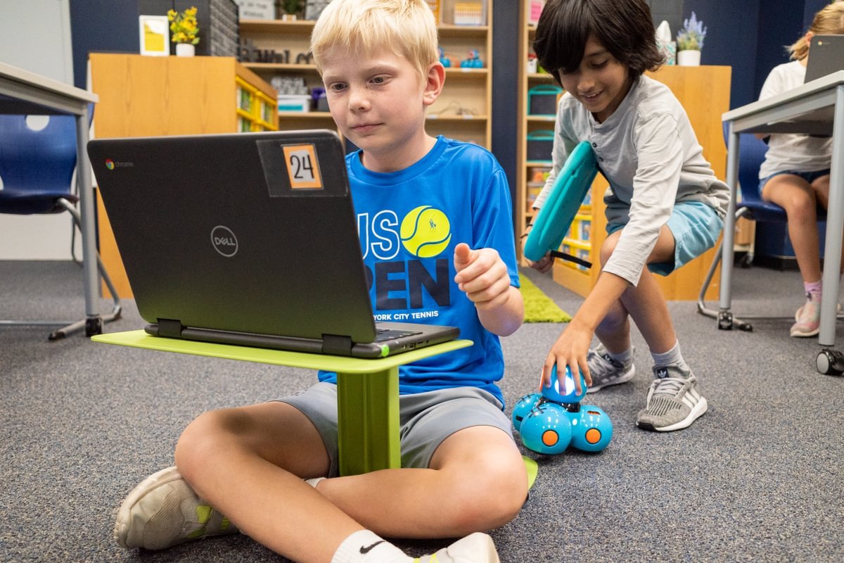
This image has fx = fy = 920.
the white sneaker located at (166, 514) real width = 3.4 inches
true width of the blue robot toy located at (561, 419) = 5.6 inches
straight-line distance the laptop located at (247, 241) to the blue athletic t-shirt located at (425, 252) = 12.0 inches
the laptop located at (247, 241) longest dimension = 15.6 inches
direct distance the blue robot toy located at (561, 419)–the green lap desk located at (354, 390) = 15.0 inches
